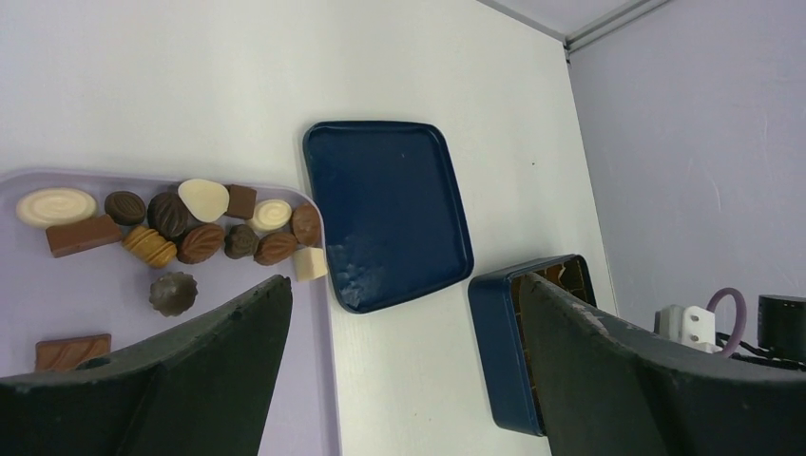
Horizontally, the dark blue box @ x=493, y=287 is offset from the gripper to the right.
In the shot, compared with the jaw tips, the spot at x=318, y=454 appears lower.
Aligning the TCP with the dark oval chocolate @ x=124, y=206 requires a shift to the left.
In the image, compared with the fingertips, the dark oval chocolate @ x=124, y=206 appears higher.
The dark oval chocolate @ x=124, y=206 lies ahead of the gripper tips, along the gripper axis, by 10 cm.
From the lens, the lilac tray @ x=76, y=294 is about 26 cm away.
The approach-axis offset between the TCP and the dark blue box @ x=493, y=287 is 16 cm.
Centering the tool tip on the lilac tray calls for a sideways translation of 21 cm to the left.
